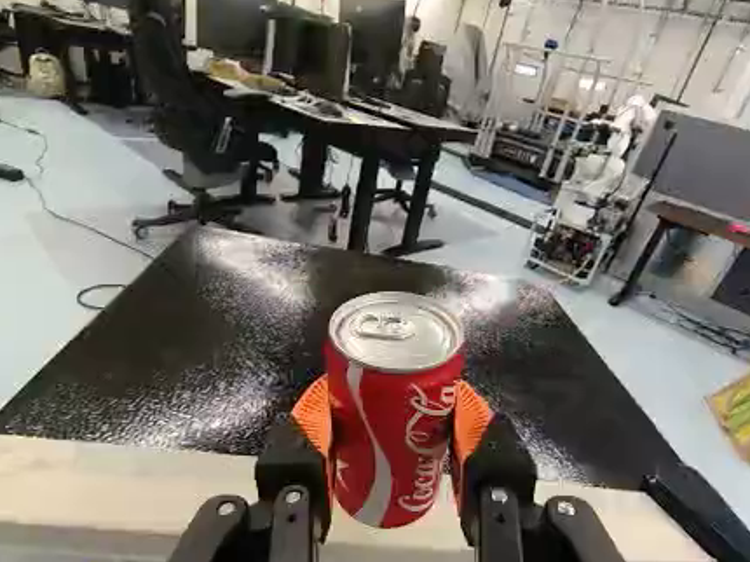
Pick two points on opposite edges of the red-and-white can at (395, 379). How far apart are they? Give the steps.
True size ~ 12.0 cm
Endpoints: (395, 292), (395, 526)
Size in the image = 526 - 292 = 234 px
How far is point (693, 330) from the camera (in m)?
2.70
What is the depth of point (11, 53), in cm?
437.2
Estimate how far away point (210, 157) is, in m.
1.87
